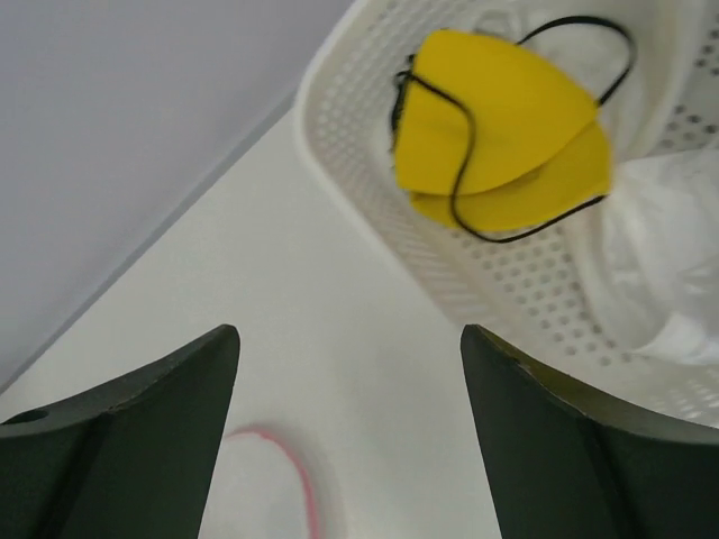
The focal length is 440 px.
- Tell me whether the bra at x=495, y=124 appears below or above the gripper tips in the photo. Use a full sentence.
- The bra at x=495, y=124 appears above the gripper tips in the photo.
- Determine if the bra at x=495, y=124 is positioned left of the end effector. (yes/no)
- no
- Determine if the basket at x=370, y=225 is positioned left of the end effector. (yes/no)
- no
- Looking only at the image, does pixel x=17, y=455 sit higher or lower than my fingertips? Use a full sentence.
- In the image, pixel x=17, y=455 appears lower than the fingertips.
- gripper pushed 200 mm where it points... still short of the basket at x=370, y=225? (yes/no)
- no
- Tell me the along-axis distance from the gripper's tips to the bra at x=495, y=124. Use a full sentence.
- Only counting the approach direction, the bra at x=495, y=124 is forward of the fingertip plane by 19.8 cm.
